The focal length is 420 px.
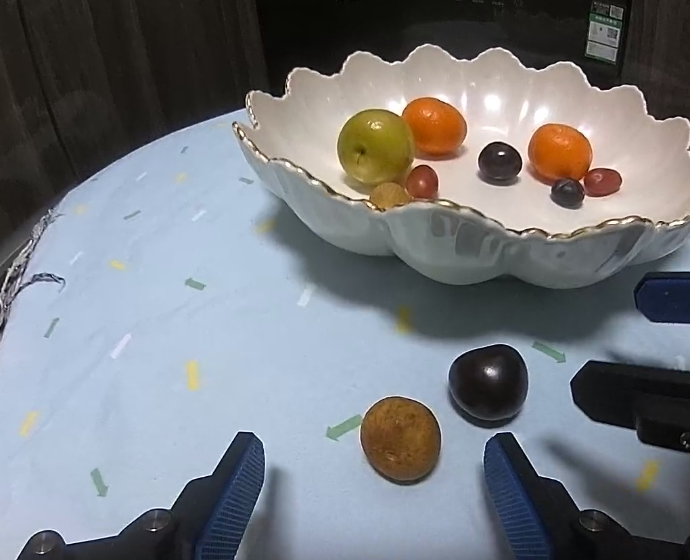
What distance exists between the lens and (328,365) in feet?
0.541

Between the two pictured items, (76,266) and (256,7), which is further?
(256,7)

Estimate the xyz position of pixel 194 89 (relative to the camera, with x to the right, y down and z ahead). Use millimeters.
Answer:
(-259, -333, 629)

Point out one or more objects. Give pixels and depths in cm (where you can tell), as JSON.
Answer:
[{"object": "scalloped white bowl", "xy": [513, 258], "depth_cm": 13.6}, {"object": "brown fruit", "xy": [400, 439], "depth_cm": 11.8}, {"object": "pale blue tablecloth", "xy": [161, 346], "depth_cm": 18.0}, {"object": "small tan fruit", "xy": [389, 195]}]

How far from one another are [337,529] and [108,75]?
2.066ft

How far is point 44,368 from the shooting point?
6.85 inches

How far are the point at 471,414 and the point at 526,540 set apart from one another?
65 millimetres

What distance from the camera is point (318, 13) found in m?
0.585

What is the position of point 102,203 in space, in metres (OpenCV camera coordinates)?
(-0.204, -0.069, 0.303)

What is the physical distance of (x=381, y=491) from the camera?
122 millimetres

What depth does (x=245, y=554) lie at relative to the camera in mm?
108

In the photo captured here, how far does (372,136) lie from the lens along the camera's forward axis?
0.749ft

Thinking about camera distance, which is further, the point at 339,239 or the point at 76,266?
the point at 76,266

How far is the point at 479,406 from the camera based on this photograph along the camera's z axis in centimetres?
13.0

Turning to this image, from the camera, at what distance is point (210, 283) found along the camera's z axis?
0.696 feet

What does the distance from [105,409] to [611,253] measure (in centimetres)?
21.2

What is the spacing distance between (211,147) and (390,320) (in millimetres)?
269

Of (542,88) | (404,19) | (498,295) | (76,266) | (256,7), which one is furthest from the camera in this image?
(256,7)
